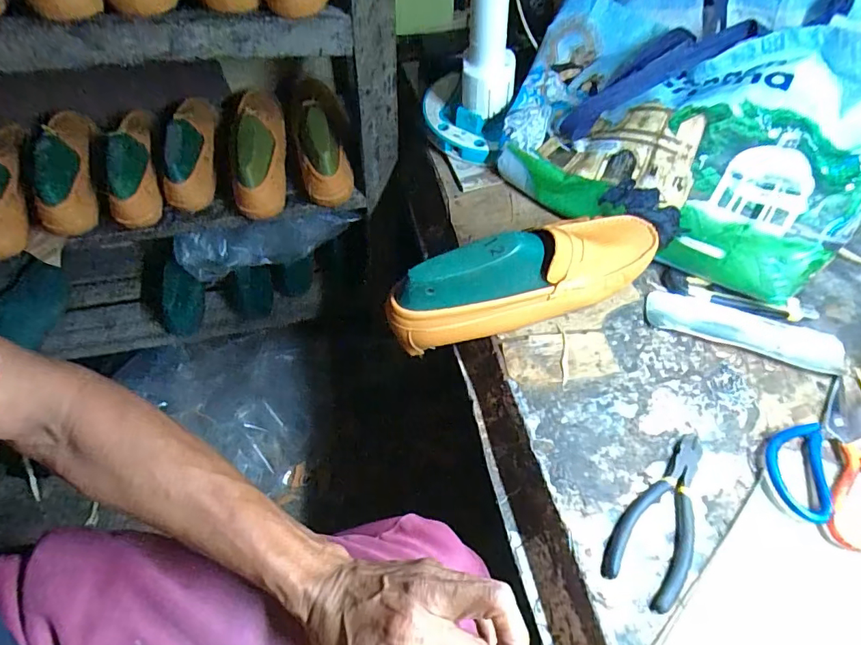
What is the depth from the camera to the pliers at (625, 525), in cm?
39.8
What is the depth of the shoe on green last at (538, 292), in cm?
47.7
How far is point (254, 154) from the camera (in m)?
0.733
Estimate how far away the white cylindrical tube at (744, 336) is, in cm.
49.8
